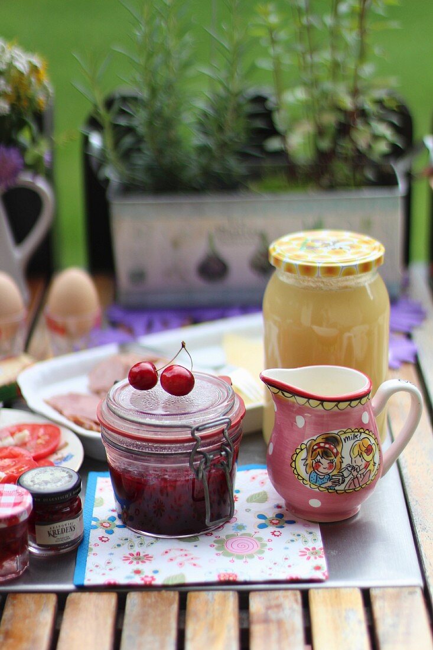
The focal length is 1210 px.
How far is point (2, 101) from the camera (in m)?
1.08
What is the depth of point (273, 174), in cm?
130.7
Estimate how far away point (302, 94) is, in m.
1.25
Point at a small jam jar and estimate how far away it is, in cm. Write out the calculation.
Position in the image: (173, 455)
Edge pixels: (172, 536), (195, 372)
Size in pixels = √((195 − 172)² + (536 − 372)²) = 166 px
Real size ≈ 11.3 cm
Distance = focal length × real size / size in pixels = 1210 × 11.3 / 166 = 82.4 cm
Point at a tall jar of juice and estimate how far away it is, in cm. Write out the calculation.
Position in the image: (325, 306)
Edge pixels: (267, 441), (329, 230)
Size in pixels = √((329 − 267)² + (441 − 230)²) = 220 px
Real size ≈ 16.1 cm
Distance = focal length × real size / size in pixels = 1210 × 16.1 / 220 = 88.5 cm
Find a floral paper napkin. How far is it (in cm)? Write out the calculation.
Position in the image: (202, 553)
Edge pixels: (80, 546), (320, 540)
Size in pixels = √((320 − 80)² + (546 − 540)²) = 240 px
Real size ≈ 16.3 cm
Distance = focal length × real size / size in pixels = 1210 × 16.3 / 240 = 82.2 cm
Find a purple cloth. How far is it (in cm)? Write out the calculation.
Position in the image: (191, 316)
Edge pixels: (94, 331), (417, 326)
Size in pixels = √((417 − 94)² + (331 − 326)²) = 323 px
Real size ≈ 32.3 cm
Distance = focal length × real size / size in pixels = 1210 × 32.3 / 323 = 121.0 cm
